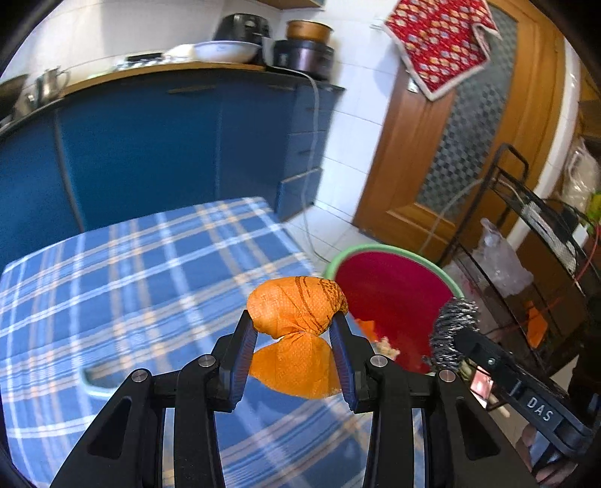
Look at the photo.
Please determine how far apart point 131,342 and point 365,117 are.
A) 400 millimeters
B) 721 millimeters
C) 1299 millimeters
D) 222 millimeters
C
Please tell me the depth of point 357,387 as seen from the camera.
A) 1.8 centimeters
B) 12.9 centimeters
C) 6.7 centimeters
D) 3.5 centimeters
C
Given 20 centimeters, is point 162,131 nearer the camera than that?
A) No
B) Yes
A
